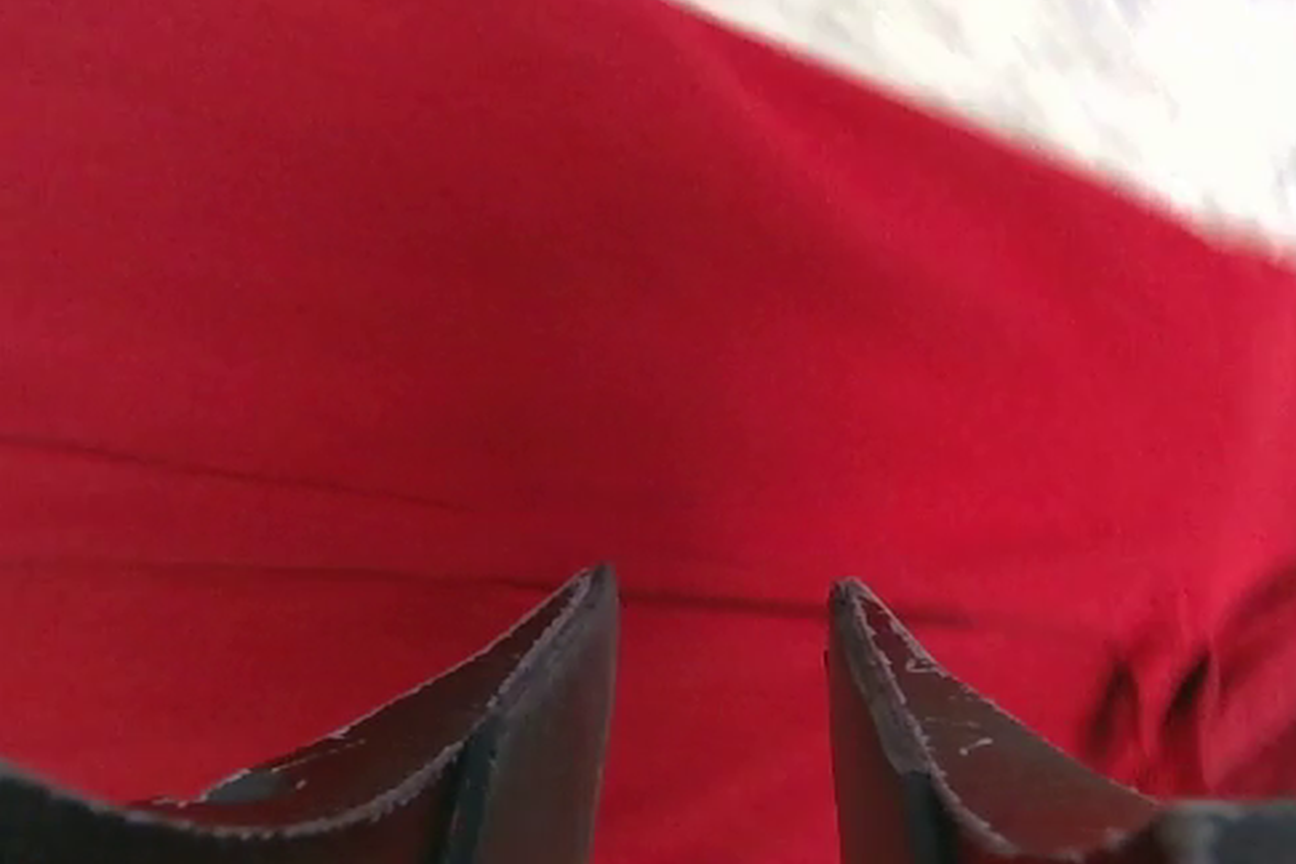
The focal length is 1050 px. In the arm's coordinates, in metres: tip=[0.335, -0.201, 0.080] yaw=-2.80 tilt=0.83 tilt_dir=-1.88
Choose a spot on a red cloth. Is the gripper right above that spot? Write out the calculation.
Red cloth: at (382, 270)
Where the gripper would land: (554, 500)
Error right in the image ≈ -0.029 m
Error up in the image ≈ 0.044 m
Image right, in the arm's axes = (cos(yaw), sin(yaw)) = (cos(-2.80), sin(-2.80)) = (-0.942, -0.335)
Image up, in the arm's axes = (-sin(yaw), cos(yaw)) = (0.335, -0.942)
Move = error right · image right + error up · image up = -0.029 · (-0.942, -0.335) + 0.044 · (0.335, -0.942) = (0.042, -0.032) m
Goal = tip + move = (0.335, -0.201) + (0.042, -0.032) = (0.377, -0.233) m
Length of the move = √(0.042² + (-0.032)²) = 0.053 m
Lined up (within 0.02 m)? 0.053 ≥ 0.02, so no
